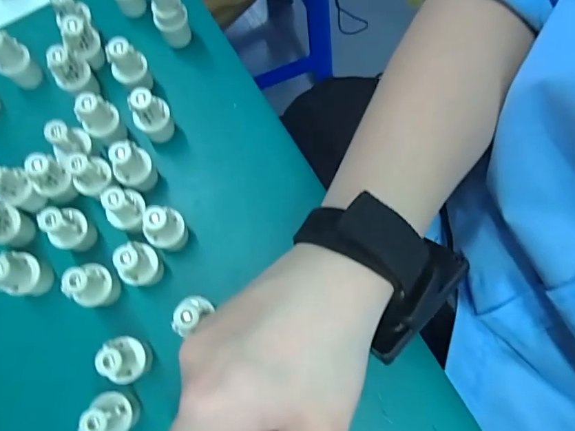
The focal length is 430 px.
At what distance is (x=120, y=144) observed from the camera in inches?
9.95

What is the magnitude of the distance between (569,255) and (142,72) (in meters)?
0.28

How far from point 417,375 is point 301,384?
0.354 feet

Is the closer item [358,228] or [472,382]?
[358,228]

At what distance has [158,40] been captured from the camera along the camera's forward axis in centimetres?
32.4

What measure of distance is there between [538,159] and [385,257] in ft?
0.38

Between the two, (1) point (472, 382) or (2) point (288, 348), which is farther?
(1) point (472, 382)

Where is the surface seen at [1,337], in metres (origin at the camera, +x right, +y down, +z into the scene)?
(-0.180, 0.077, 0.267)

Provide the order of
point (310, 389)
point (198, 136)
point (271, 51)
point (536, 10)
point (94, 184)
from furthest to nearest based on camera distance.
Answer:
point (271, 51), point (198, 136), point (94, 184), point (536, 10), point (310, 389)

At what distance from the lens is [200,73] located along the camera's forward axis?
31.8 cm

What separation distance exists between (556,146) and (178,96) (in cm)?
24.0

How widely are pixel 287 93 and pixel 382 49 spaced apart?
0.27 m

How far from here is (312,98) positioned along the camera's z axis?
51.1 cm

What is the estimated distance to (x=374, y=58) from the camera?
3.454 feet

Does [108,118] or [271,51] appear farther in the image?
[271,51]

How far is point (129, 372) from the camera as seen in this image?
0.24 m

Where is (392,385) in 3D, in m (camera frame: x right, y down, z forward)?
(0.061, 0.099, 0.254)

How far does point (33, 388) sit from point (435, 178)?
0.27 metres

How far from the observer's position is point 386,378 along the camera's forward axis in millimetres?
255

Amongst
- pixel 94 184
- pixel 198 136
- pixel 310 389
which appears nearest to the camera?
pixel 310 389

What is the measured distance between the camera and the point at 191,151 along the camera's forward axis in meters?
0.30

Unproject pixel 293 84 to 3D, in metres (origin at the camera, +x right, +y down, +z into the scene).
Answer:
(0.014, -0.300, 0.989)

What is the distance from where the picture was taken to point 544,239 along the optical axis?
247 millimetres
